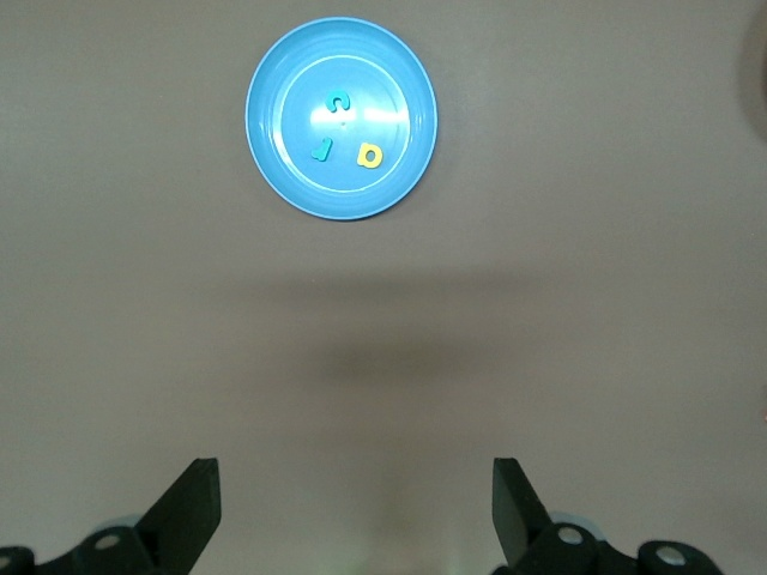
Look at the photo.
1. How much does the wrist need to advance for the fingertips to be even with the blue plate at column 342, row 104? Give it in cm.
34.6 cm ahead.
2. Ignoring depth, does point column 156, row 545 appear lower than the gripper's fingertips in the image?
Yes.
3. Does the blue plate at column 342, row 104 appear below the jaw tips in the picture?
No.
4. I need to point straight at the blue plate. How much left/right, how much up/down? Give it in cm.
Go 3.8 cm to the left and 23.1 cm up.
